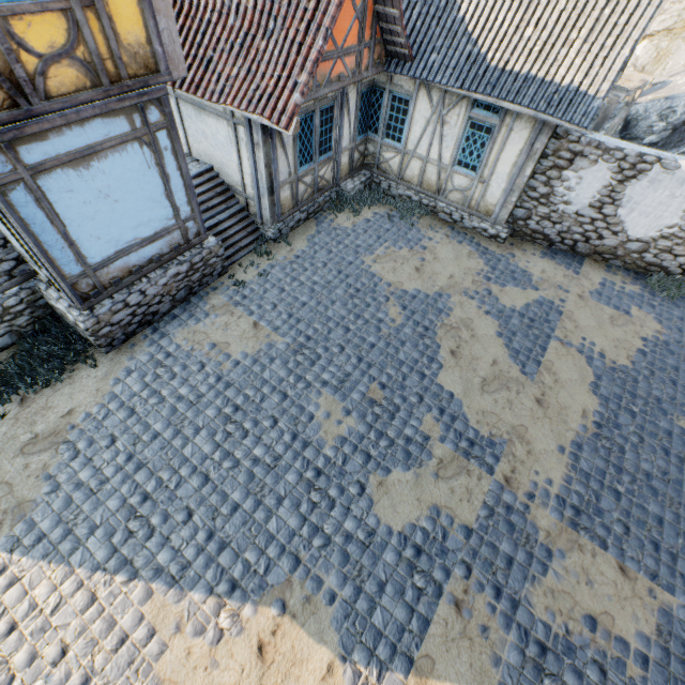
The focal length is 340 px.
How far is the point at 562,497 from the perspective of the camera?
6094 mm

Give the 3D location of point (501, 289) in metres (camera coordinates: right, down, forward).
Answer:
(4.30, -1.43, 9.26)

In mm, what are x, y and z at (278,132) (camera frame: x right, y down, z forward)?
(-1473, -4865, 7922)

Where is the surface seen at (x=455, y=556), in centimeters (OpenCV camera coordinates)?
(179, 338, 542)

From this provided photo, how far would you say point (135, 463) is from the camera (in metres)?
5.87

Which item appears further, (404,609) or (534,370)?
(534,370)

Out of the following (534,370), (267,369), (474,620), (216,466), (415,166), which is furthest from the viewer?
(415,166)

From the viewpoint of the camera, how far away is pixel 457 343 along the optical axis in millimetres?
8023

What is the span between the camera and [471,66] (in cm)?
825

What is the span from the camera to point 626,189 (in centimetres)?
882

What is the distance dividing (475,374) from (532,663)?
4.68m

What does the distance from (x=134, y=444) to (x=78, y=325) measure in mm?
2596

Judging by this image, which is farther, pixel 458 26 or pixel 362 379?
pixel 458 26

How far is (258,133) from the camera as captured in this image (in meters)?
7.57

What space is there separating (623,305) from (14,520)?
13.7m

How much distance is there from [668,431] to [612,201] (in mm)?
5976

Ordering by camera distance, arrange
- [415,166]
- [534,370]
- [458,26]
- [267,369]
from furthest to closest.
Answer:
[415,166] > [458,26] > [534,370] > [267,369]

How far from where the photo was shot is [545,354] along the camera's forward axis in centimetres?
802

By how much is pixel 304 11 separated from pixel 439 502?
357 inches

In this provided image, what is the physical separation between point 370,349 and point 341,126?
654 centimetres

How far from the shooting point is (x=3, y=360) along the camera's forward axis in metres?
6.85

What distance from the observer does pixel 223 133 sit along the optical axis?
26.8 feet

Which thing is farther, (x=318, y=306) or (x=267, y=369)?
(x=318, y=306)
